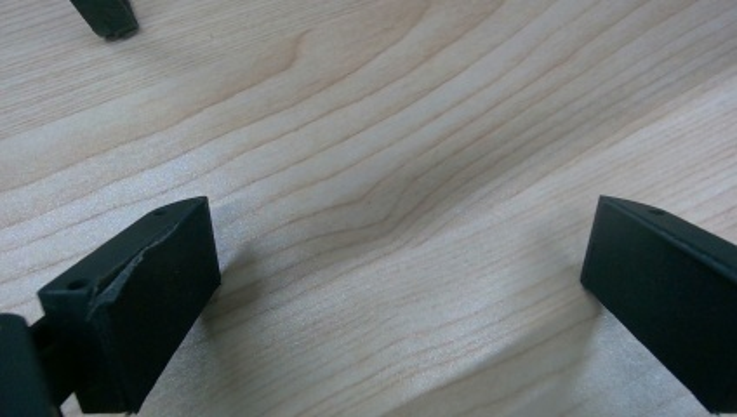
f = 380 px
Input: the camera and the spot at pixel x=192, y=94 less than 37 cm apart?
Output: Yes
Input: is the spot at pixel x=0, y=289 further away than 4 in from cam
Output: Yes
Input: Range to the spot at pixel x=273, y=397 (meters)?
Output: The camera is 0.115 m from the spot at pixel x=273, y=397.
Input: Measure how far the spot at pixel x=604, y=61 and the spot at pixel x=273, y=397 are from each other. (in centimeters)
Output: 19.5 cm
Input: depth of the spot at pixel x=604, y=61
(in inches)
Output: 6.8 in or so.
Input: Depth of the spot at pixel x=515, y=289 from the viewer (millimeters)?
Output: I'd estimate 130 mm.
